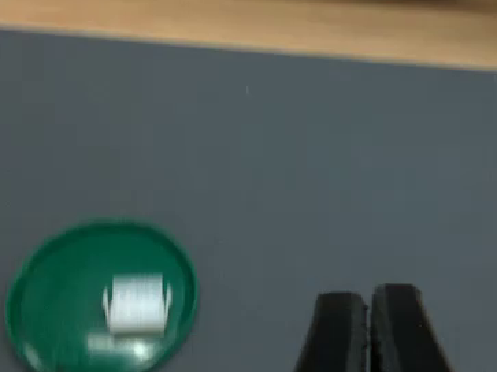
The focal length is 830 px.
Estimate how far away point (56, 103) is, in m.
0.476
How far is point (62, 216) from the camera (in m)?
0.428
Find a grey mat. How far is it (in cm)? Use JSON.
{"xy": [342, 167], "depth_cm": 45.9}
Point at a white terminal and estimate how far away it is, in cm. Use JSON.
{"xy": [134, 302], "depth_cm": 39.4}
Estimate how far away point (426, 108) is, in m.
0.490
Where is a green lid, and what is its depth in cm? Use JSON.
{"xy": [102, 305], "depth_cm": 39.6}
